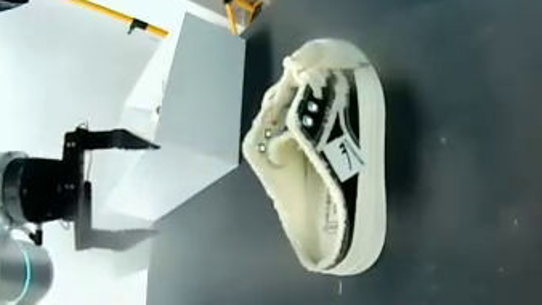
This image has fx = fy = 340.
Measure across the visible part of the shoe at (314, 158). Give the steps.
True size ≈ 13.0 cm
Edges: (246, 159), (384, 157)
Size in pixels = √((384 - 246)² + (159 - 157)²) = 138 px
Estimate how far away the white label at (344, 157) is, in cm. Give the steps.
True size ≈ 3.5 cm
Edges: (333, 140), (355, 174)
Size in pixels = √((355 - 333)² + (174 - 140)²) = 40 px
Depth = focal length × true size / size in pixels = 340 × 3.5 / 40 = 29.8 cm
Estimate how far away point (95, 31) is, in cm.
159.4
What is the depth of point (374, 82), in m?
0.317
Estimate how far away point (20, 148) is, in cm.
128.6
